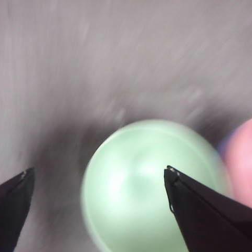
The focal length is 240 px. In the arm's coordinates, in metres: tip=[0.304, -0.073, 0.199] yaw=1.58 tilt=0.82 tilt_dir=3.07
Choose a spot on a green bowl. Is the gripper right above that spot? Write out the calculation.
Green bowl: pixel (148, 183)
Spot straight below the gripper: (90, 205)
Gap right in the image ≈ 0.078 m
Gap up in the image ≈ 0.034 m
Image right, in the arm's axes = (cos(yaw), sin(yaw)) = (cos(1.58), sin(1.58)) = (-0.009, 1.000)
Image up, in the arm's axes = (-sin(yaw), cos(yaw)) = (-1.000, -0.009)
Move = gap right × image right + gap up × image up = 0.078 × (-0.009, 1.000) + 0.034 × (-1.000, -0.009) = (-0.035, 0.078) m
Target = tip + move = (0.304, -0.073) + (-0.035, 0.078) = (0.269, 0.005) m
Length of the move = √((-0.035)² + 0.078²) = 0.085 m
Lined up (within 0.02 m)? 0.085 ≥ 0.02, so no
